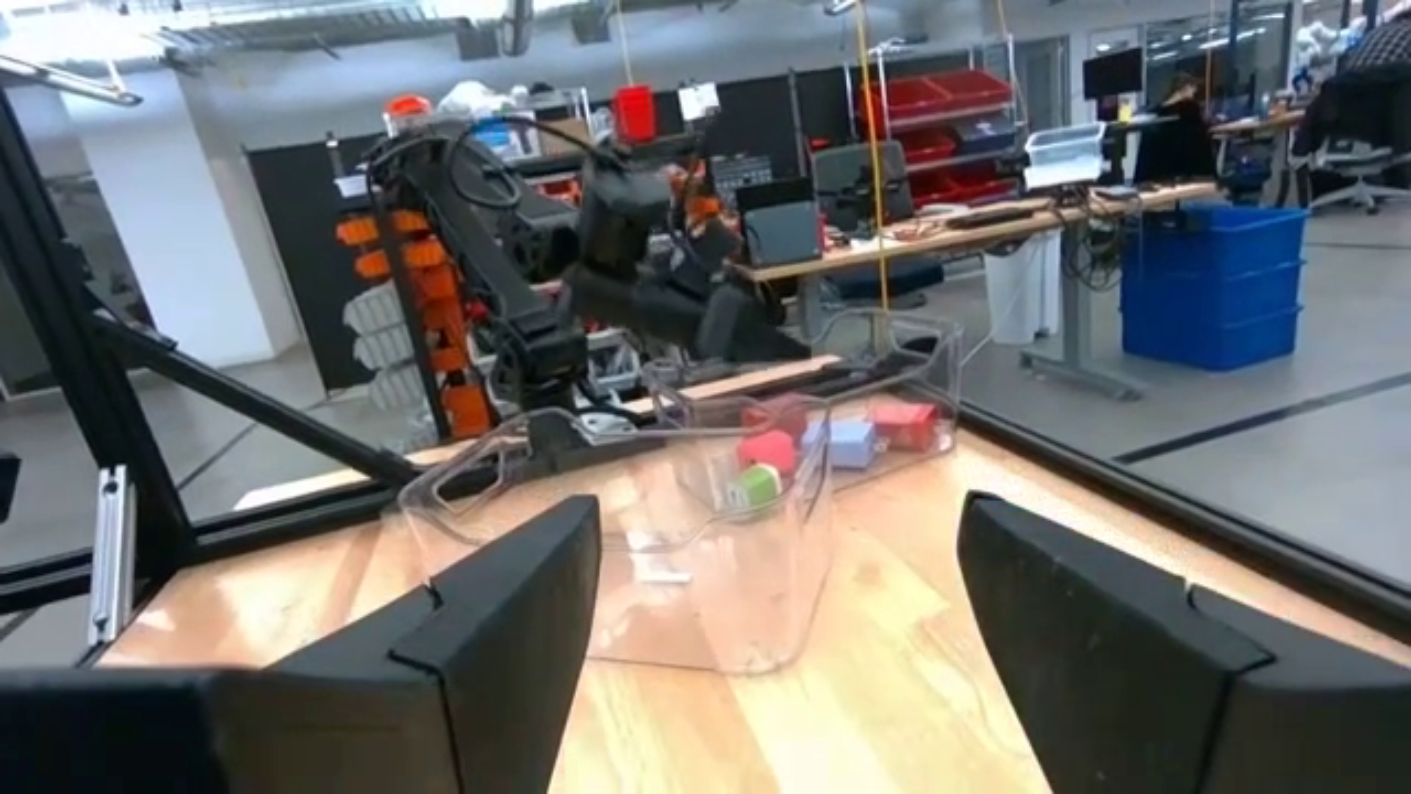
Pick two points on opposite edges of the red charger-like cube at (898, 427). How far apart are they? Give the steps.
Real size ~ 5.2 cm
Edges: (876, 427), (935, 427)
Apparent size = 935 - 876 = 59 px
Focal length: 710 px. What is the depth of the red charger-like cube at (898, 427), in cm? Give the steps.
Depth = focal length * real size / apparent size = 710 * 5.2 / 59 = 62.6 cm
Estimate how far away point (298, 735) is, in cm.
4.1
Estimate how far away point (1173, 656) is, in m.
0.062
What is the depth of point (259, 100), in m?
4.345
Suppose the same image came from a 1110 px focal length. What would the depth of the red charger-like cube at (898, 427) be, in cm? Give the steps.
Depth = focal length * real size / apparent size = 1110 * 5.2 / 59 = 97.8 cm
